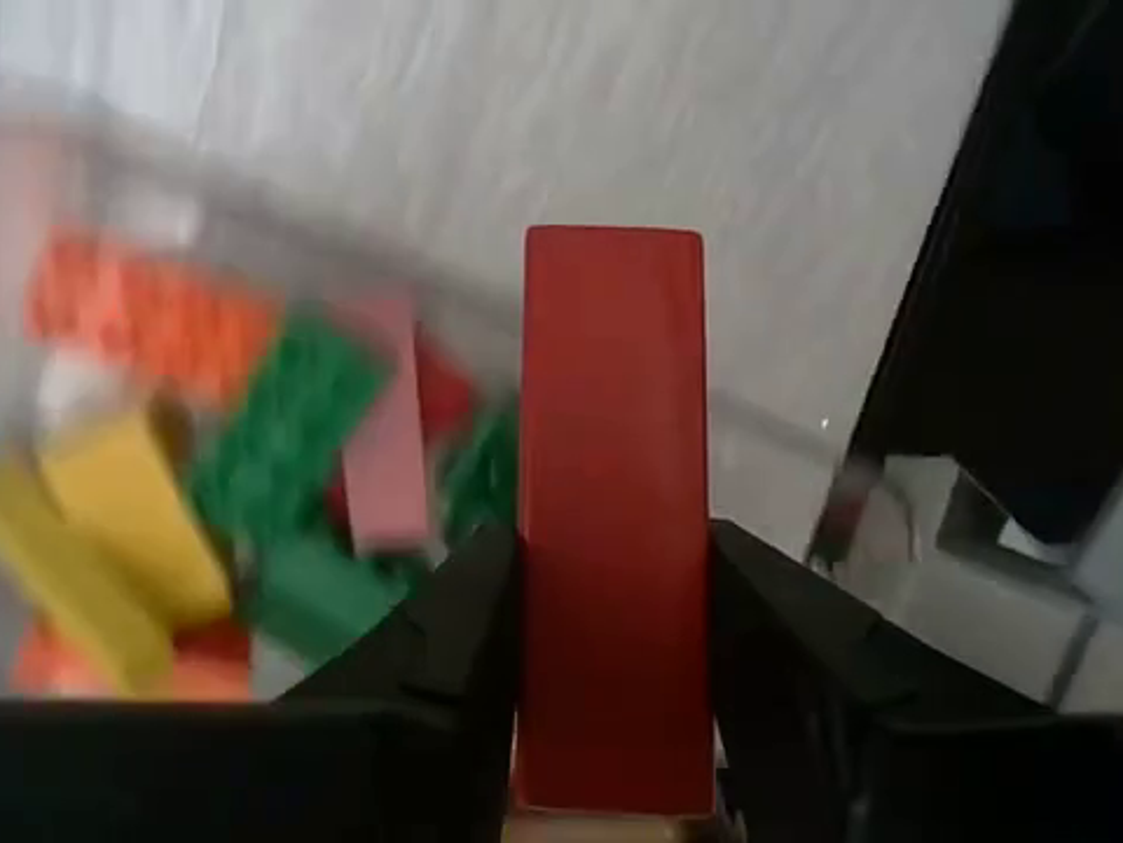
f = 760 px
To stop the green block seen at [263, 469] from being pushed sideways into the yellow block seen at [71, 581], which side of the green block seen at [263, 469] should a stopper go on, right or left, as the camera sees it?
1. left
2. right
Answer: 1. left
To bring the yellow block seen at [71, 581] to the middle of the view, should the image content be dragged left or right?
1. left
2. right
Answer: 2. right
